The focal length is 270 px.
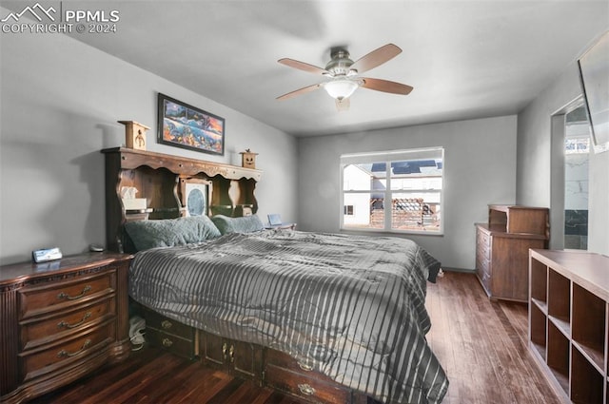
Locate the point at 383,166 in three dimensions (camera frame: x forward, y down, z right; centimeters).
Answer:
(545, -70, 158)

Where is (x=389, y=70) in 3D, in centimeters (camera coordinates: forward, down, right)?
(284, -136, 88)

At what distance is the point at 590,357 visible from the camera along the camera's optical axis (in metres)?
1.45

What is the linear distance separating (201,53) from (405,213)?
4324 mm

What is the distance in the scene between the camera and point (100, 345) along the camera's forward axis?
2006mm

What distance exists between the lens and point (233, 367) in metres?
1.94

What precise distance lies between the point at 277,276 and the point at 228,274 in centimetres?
38

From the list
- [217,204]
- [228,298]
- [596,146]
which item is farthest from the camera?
[217,204]

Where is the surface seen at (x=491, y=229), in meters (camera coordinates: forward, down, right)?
(3.89, 0.39, 2.65)

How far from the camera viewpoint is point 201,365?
6.83 ft

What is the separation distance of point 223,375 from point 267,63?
107 inches

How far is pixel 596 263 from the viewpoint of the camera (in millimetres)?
1822

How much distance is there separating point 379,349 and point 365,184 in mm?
4511

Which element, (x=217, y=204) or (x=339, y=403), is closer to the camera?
(x=339, y=403)

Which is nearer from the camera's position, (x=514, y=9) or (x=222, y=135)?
(x=514, y=9)

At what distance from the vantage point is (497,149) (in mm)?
4539

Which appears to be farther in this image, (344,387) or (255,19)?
(255,19)

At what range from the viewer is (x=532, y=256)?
2.29 meters

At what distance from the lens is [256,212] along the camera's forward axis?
178 inches

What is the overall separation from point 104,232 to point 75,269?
80 cm

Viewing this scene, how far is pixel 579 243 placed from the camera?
130 inches

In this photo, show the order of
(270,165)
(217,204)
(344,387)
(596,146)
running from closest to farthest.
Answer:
(344,387) → (596,146) → (217,204) → (270,165)

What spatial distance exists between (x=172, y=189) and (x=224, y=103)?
1.49 m
